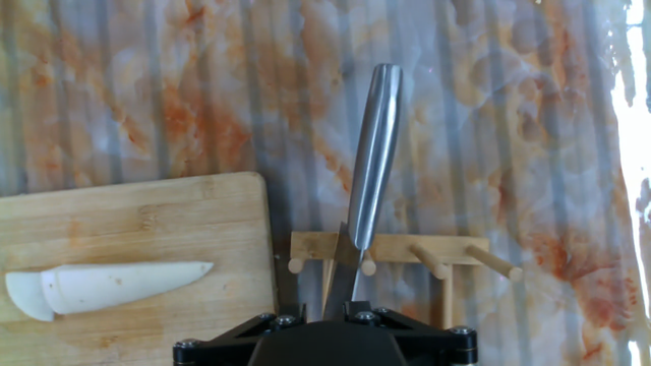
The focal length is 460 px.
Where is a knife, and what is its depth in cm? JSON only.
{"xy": [376, 147], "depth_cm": 28.2}
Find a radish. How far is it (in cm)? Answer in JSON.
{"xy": [73, 289], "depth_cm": 33.8}
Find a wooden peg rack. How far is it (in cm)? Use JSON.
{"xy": [401, 250], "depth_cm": 36.6}
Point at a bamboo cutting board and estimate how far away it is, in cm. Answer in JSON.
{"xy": [188, 219], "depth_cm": 36.5}
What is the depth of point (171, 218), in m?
0.365
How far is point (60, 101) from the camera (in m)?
0.385
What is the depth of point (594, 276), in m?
0.376
